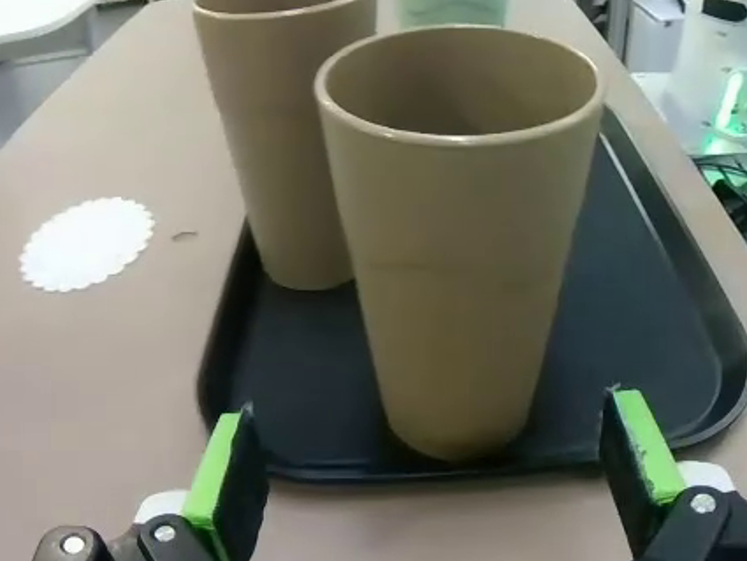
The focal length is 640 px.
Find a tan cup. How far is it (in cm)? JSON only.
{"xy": [415, 160], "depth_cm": 15.7}
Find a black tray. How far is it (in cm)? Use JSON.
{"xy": [645, 320], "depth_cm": 31.5}
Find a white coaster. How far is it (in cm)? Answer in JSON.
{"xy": [99, 236], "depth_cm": 38.1}
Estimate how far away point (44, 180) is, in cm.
44.2
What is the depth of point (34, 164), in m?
0.463
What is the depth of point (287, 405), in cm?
27.6
